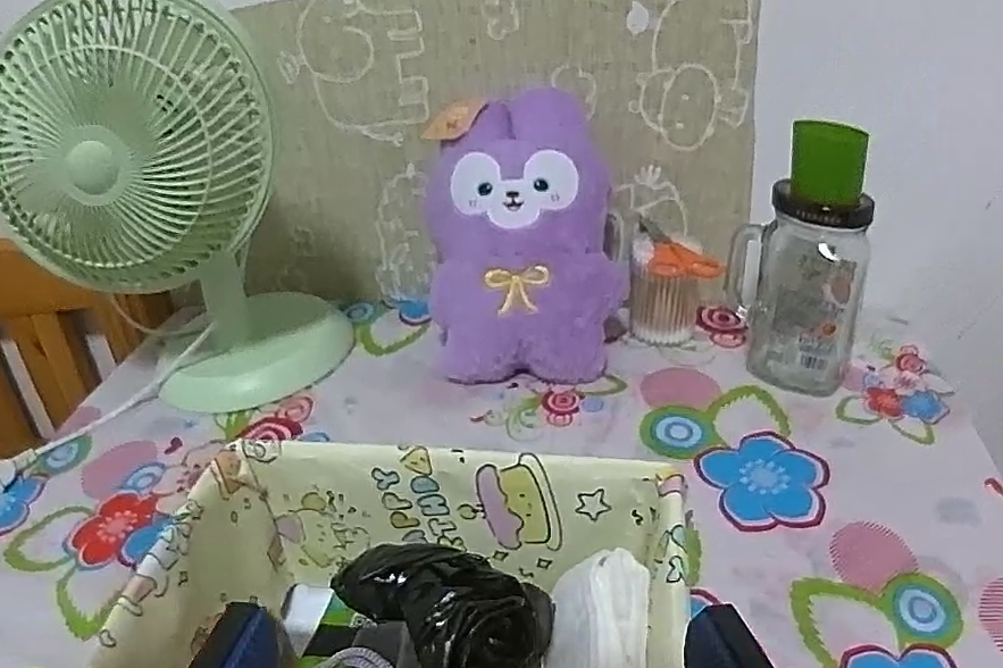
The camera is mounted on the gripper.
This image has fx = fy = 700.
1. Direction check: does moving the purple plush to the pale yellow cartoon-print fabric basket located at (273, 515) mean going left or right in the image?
left
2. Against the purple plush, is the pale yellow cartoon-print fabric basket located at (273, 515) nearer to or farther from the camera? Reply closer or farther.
closer
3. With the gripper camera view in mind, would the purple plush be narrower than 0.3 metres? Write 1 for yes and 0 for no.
1
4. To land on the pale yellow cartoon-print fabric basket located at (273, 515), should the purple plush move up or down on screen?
down
